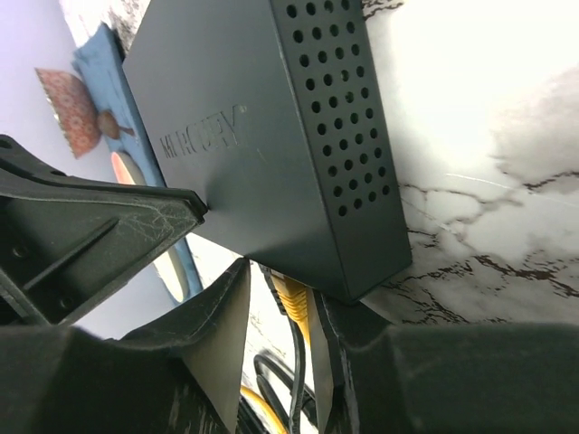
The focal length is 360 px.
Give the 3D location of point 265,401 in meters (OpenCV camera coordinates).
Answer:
(-0.023, 0.159, 0.307)

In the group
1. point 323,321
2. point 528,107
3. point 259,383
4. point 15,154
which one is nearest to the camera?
point 528,107

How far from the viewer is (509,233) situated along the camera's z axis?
7.4cm

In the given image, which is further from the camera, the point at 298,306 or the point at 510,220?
the point at 298,306

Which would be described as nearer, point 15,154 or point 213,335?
point 213,335

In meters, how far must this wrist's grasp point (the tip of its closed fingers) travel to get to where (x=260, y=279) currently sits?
0.071

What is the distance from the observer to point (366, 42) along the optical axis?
84 millimetres

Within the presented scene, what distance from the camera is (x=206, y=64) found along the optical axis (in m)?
0.104

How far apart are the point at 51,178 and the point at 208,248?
145mm

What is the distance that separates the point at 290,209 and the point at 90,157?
0.555 m

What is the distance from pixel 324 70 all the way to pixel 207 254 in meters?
0.247

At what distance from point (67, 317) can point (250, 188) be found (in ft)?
0.358

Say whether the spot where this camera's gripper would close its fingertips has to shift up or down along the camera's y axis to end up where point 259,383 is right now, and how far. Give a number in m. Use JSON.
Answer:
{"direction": "down", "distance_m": 0.126}

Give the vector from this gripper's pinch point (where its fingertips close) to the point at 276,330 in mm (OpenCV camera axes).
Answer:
(-4, 52, 79)

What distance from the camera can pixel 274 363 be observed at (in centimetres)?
26.1

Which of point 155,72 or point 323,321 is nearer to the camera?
point 323,321

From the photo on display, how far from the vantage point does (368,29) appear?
0.083 m

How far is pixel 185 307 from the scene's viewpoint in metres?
0.092

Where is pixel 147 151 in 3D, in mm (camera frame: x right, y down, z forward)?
(-128, -60, 313)

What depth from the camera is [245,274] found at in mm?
129

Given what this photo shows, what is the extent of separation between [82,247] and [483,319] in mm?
154

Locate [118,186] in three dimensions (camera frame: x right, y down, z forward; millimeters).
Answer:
(-78, -14, 158)

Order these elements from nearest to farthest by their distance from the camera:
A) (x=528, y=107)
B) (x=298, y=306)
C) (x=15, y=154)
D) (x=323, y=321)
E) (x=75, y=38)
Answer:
(x=528, y=107)
(x=323, y=321)
(x=298, y=306)
(x=15, y=154)
(x=75, y=38)

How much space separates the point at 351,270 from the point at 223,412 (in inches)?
1.84

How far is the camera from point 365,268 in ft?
0.300

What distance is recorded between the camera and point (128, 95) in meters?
0.293

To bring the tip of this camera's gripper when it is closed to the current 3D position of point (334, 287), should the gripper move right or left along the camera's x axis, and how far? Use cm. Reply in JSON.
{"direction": "right", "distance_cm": 1.7}
